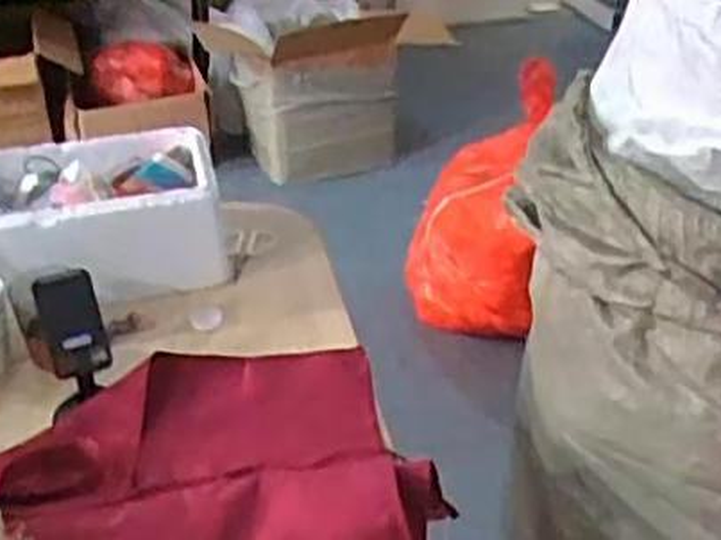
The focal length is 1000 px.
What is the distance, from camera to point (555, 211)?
46.68 inches

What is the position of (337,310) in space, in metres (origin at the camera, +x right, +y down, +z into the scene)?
(-0.031, 0.053, 1.319)

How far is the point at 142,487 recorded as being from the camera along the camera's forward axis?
100.1cm

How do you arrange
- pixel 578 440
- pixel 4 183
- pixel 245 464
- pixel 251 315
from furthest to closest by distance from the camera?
pixel 4 183
pixel 251 315
pixel 578 440
pixel 245 464

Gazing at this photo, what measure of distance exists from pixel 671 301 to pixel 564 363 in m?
0.182

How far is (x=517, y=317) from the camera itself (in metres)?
2.374

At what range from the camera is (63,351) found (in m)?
1.097

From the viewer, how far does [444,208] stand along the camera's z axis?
2.466 meters

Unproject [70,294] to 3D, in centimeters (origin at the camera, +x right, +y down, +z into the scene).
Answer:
(-32.3, 2.7, 110.5)

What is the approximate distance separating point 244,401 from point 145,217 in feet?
1.072

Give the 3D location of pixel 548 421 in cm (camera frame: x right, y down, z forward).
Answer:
(22.1, 17.8, 118.9)

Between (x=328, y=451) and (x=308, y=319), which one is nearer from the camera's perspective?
(x=328, y=451)

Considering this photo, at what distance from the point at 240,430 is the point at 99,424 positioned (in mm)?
156

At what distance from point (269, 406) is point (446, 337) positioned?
4.682 feet

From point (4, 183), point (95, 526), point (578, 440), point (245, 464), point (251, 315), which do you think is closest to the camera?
point (95, 526)

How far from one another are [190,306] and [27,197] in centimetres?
27.1

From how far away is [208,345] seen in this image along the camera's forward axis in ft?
4.063

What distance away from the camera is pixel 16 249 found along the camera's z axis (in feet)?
4.190

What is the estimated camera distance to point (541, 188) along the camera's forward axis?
1161 mm

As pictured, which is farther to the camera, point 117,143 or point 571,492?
point 117,143

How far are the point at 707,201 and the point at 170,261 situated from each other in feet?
2.261

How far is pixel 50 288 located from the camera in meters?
1.095
